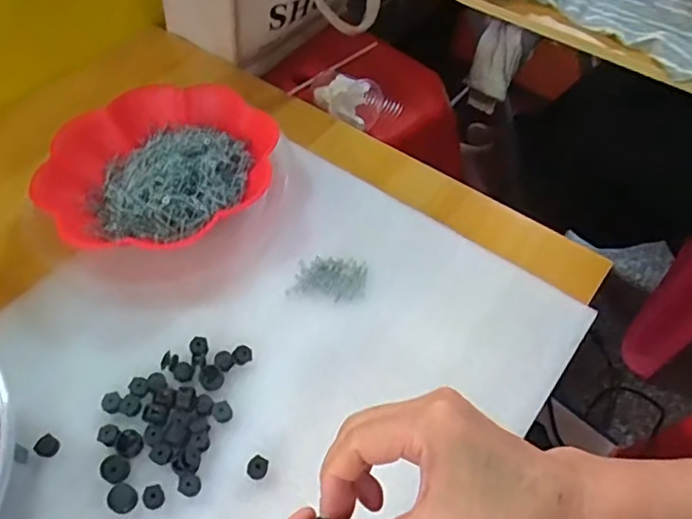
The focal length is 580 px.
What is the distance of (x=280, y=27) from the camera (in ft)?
2.24

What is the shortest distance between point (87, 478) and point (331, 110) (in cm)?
43.4

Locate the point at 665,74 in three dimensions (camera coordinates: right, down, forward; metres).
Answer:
(0.317, -0.184, 0.570)

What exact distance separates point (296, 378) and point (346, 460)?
6.06 inches

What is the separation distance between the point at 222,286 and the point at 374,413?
22.5 centimetres

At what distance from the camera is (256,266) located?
19.64 inches

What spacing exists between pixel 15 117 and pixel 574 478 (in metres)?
0.65

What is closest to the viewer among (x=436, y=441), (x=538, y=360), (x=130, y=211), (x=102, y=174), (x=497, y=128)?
(x=436, y=441)

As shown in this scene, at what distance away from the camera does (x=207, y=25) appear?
67.2cm

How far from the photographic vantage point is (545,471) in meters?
0.29

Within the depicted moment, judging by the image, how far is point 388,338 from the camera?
17.91 inches

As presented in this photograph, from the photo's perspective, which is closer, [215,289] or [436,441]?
[436,441]

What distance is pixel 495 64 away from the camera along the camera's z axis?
0.83m

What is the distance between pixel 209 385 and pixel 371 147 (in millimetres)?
298

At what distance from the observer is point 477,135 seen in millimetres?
1149

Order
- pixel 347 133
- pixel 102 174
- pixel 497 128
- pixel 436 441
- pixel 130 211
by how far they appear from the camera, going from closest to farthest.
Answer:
pixel 436 441, pixel 130 211, pixel 102 174, pixel 347 133, pixel 497 128

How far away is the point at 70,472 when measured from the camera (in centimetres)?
39.2

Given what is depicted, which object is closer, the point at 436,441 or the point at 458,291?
the point at 436,441

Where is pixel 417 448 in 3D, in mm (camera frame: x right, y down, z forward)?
(35, 92, 278)

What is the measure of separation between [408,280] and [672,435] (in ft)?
1.41

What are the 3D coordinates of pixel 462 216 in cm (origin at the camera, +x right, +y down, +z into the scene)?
(11.3, -4.2, 56.2)

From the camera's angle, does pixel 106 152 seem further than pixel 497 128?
No

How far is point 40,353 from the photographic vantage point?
1.468 feet
